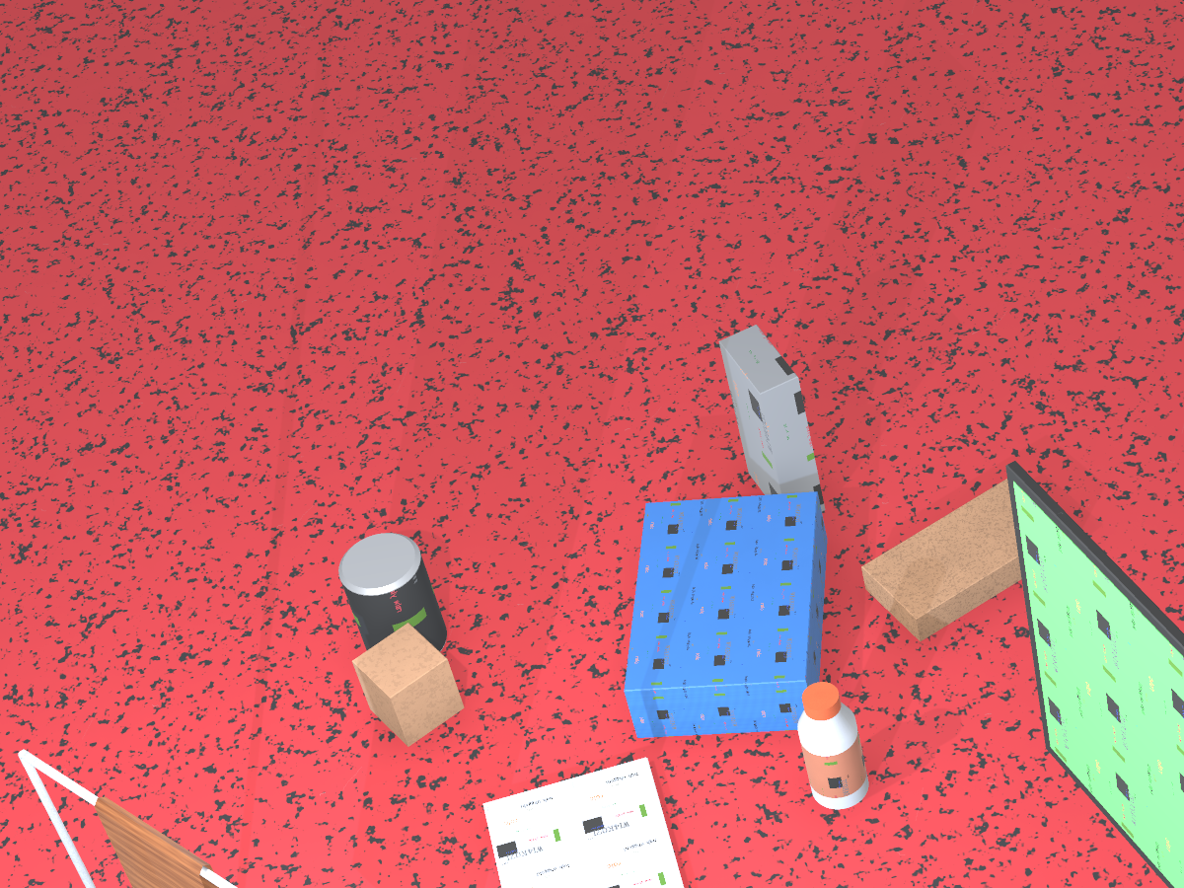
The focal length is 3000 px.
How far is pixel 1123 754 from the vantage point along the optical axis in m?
2.138

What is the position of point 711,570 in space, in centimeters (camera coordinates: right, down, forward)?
(10.4, 11.0, 260.0)

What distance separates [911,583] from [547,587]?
0.340m

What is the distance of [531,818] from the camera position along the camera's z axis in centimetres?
250.9

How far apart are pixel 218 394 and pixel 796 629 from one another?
2.438 ft

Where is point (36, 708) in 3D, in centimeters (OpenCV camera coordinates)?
(-50.7, 24.1, 273.1)

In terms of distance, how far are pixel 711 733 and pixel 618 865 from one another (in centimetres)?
15.9

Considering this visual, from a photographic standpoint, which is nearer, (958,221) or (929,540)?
(929,540)

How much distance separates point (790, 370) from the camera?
260.6cm

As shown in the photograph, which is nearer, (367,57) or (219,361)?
(219,361)

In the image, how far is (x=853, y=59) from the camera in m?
3.177

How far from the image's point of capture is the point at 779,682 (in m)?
2.495

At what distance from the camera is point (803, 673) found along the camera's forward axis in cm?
249.6

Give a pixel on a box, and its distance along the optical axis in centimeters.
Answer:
(948, 564), 259.6 centimeters

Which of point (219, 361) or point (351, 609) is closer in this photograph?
point (351, 609)

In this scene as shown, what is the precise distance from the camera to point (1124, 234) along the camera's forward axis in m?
2.899

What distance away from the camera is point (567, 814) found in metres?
2.505

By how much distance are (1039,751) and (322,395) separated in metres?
0.858
